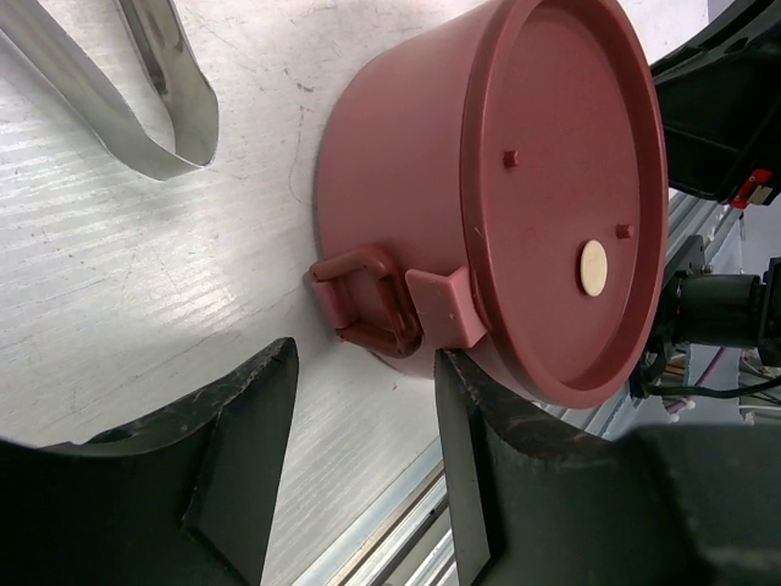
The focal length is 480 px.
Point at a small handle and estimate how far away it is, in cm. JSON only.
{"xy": [399, 342], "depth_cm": 14.8}
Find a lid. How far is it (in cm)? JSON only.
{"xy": [565, 173], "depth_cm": 16.8}
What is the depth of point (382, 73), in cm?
15.8
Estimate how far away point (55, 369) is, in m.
0.118
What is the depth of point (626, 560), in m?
0.038
